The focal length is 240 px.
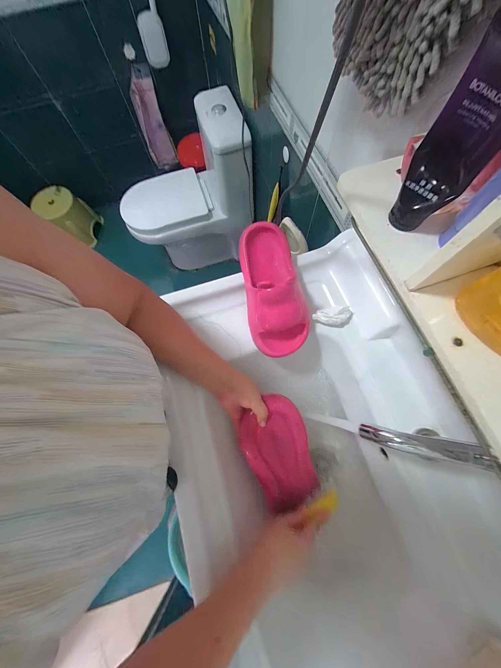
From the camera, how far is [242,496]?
395 millimetres

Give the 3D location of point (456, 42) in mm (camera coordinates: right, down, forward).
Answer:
(192, -273, 221)

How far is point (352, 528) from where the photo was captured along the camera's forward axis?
434mm

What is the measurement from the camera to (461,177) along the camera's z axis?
214mm

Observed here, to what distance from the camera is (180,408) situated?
444 mm

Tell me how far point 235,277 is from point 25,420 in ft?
1.258

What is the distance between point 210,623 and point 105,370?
316 millimetres

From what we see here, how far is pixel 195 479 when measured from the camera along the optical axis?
1.333ft

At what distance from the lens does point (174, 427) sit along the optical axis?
1.434 feet

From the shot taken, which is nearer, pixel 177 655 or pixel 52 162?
pixel 177 655

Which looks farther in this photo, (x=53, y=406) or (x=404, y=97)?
(x=404, y=97)

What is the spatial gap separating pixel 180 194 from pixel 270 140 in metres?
0.580

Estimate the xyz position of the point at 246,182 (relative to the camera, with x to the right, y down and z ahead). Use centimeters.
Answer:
(-2.2, -79.9, 124.9)

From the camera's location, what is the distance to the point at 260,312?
0.416 meters

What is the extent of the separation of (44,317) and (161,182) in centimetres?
136.4

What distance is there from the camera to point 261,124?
83.5cm

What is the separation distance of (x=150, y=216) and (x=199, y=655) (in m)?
1.430

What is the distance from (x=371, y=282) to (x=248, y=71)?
675mm

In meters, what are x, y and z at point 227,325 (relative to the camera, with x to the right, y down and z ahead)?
(-0.047, -0.018, 0.486)

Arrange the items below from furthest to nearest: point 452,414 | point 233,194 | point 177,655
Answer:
point 233,194, point 452,414, point 177,655

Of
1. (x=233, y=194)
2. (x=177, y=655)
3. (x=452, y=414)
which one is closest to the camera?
(x=177, y=655)

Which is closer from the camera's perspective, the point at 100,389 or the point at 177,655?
the point at 100,389

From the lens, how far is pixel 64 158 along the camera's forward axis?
146.0cm
